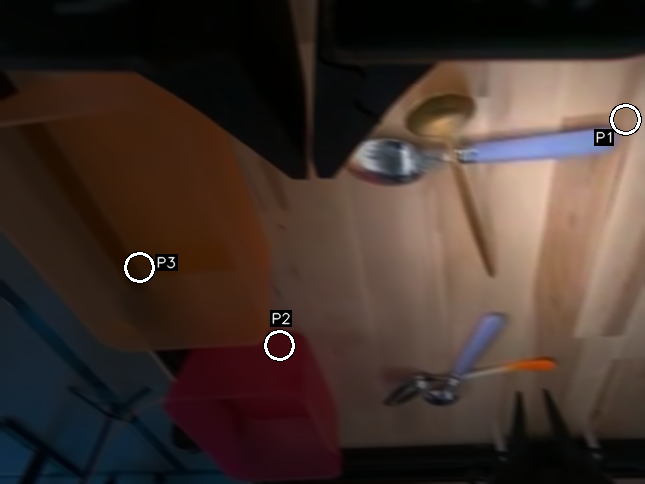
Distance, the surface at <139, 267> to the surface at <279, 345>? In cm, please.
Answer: Roughly 13.6 cm.
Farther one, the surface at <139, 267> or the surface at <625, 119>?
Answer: Looks like the surface at <139, 267>.
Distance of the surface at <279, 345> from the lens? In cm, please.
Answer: It's 42.1 cm away.
